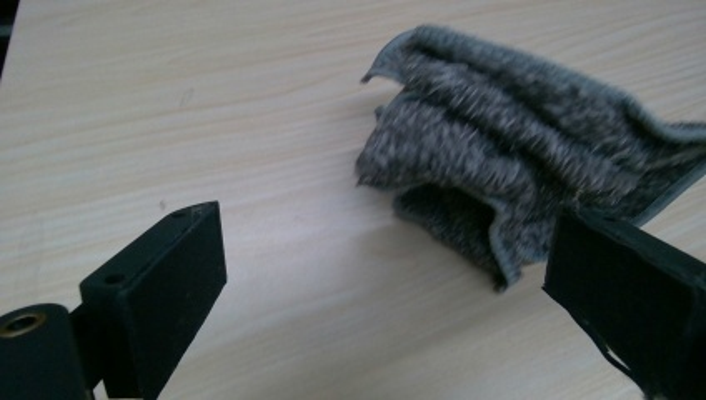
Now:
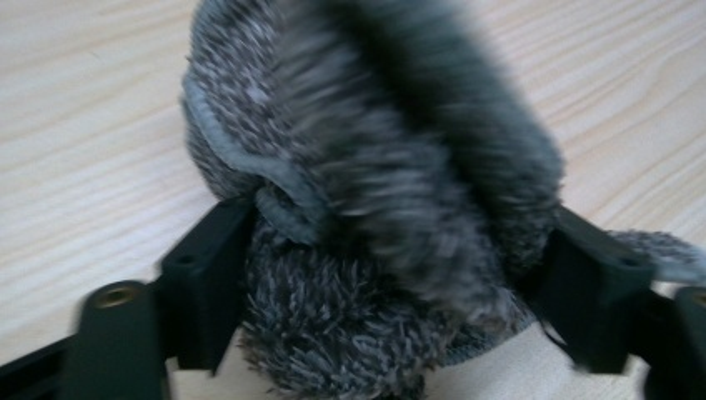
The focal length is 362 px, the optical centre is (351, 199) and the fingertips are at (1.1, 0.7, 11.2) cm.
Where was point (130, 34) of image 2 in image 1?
[328, 49]
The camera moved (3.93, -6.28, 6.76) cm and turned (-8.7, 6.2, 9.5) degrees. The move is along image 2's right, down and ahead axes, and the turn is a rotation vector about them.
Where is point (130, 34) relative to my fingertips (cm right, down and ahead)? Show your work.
Same point in image 1: (328, 49)
Lens distortion: small
With the camera's turn undone = (328, 49) rotated by (8.7, -6.2, -9.5) degrees = (253, -13)
Shift in x = 253 - 130 = 123 px
Pixels from centre = 253 - 351 = -98 px
Depth = (focal length * move right - pixels from centre * move ahead) / shift = (362 * 3.93 - (-98) * 6.76) / 123 = (1422.66 - (-662.48)) / 123 = 2085.14 / 123 = 17.0 cm
Right of the camera = (x - centre x) * depth / focal length = (130 - 351) * 17.0 / 362 = -10.4 cm
Down from the camera = (y - centre y) * depth / focal length = (34 - 199) * 17.0 / 362 = -7.7 cm
Offset = (right, down, depth) - fingertips = (-10.4, -7.7, 17.0) - (1.1, 0.7, 11.2) = (-11.5, -8.4, 5.8) cm
Would closing now pinch that exact spot? no
